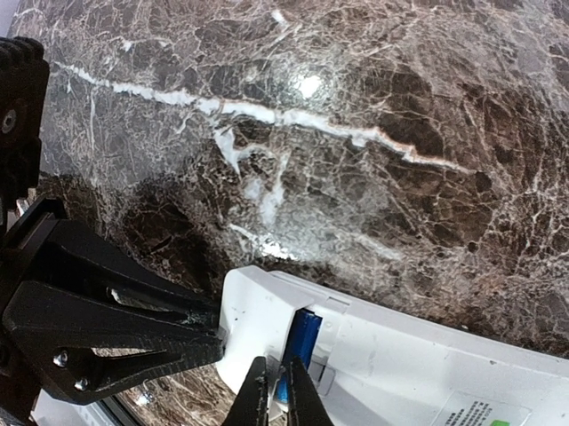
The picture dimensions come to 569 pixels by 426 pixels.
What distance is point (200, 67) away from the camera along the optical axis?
118mm

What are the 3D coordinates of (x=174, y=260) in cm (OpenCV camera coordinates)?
(-4.7, 2.2, 13.5)

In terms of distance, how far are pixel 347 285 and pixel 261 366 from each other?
40mm

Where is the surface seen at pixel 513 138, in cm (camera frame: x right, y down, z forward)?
(7.4, -2.3, 7.3)

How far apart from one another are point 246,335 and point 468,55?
0.120 meters

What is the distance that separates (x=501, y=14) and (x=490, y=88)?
29 millimetres

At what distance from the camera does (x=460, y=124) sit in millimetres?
80

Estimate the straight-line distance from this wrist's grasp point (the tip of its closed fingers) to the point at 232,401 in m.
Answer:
0.061

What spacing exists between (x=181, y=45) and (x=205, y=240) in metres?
0.090

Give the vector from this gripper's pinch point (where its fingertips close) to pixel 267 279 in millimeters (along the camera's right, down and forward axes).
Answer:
(-3, -30, 8)

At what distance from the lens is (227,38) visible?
0.366ft

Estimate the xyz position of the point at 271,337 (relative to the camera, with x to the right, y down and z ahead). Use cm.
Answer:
(-0.1, 4.0, 9.2)

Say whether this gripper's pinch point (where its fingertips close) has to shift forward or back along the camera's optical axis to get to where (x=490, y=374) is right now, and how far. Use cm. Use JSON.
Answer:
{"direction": "back", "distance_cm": 3.0}

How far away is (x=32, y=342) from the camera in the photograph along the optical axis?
0.071 meters

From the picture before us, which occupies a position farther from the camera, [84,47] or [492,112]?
[84,47]

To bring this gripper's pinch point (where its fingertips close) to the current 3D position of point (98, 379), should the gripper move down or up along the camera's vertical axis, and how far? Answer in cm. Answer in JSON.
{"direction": "down", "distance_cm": 1.8}

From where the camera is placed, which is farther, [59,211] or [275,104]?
[59,211]

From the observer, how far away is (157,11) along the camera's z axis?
0.418 feet

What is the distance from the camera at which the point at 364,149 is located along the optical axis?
0.095m

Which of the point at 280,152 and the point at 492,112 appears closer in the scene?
the point at 492,112

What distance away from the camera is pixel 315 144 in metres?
0.101

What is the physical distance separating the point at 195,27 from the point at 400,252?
12.7cm

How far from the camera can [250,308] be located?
98 mm

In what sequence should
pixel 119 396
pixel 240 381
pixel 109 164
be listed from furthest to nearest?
pixel 119 396, pixel 109 164, pixel 240 381

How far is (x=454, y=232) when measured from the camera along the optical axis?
0.085 m

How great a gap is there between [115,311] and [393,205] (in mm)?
100

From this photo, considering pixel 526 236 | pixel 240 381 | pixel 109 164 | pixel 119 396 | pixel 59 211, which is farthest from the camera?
pixel 119 396
